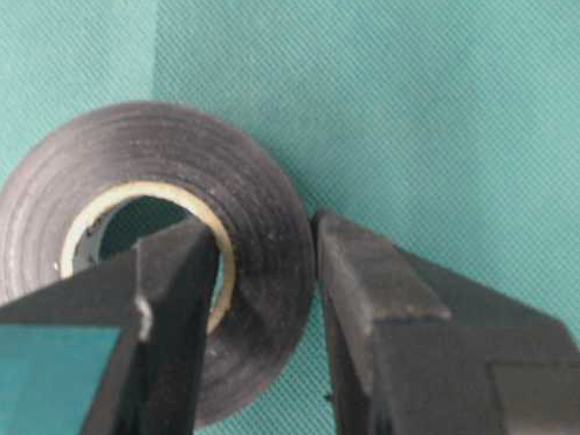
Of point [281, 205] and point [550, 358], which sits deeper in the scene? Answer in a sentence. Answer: Of point [281, 205] and point [550, 358], the more remote from the camera is point [281, 205].
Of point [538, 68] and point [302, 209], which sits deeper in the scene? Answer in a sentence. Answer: Of point [538, 68] and point [302, 209], the more remote from the camera is point [538, 68].
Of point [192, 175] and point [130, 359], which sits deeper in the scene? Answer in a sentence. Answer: Of point [192, 175] and point [130, 359], the more remote from the camera is point [192, 175].
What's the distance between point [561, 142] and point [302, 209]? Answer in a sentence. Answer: The vector from point [561, 142] to point [302, 209] has a length of 74 millimetres.
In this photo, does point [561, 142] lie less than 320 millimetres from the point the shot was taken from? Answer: Yes
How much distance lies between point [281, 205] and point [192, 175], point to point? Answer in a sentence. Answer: The Euclidean distance from point [281, 205] to point [192, 175] measures 18 millimetres.
